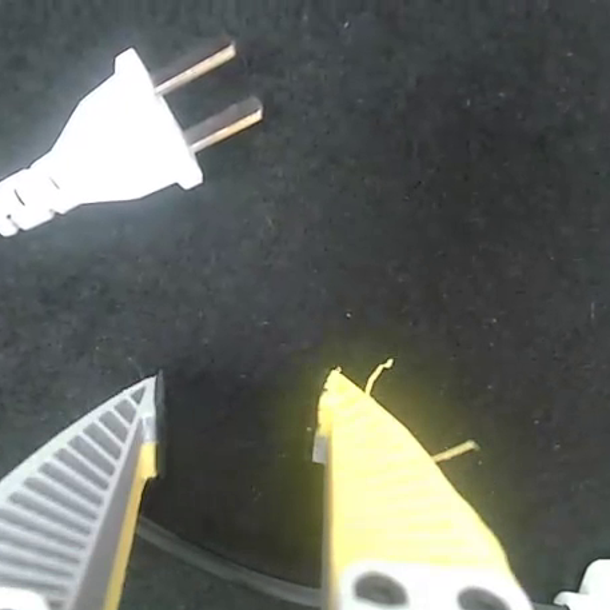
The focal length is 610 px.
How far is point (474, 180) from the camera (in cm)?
13.7
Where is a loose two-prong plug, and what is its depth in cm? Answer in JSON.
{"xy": [111, 140], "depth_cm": 10.7}
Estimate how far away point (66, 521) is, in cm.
8.8
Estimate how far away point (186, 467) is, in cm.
13.2
